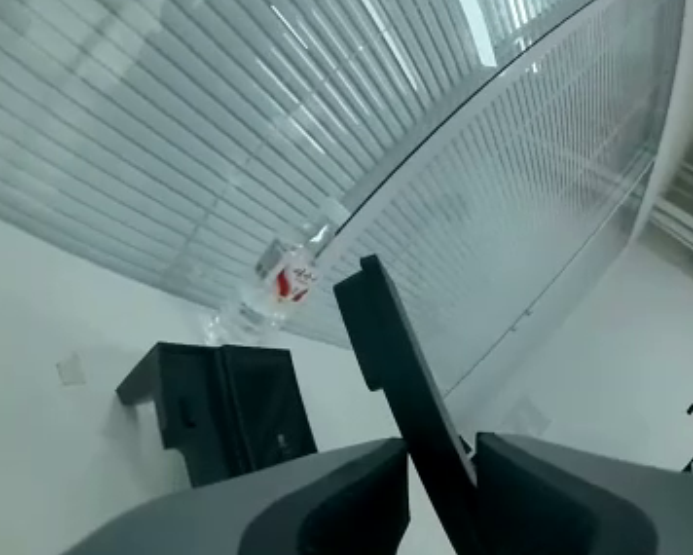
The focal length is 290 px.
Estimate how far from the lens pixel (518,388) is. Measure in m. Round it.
around 1.91m

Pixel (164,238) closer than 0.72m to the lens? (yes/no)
yes

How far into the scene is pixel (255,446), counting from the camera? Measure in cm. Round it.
around 19cm

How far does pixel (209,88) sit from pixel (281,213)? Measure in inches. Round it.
around 7in

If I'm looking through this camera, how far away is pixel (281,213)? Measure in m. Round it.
around 0.44m

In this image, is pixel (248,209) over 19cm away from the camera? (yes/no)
yes

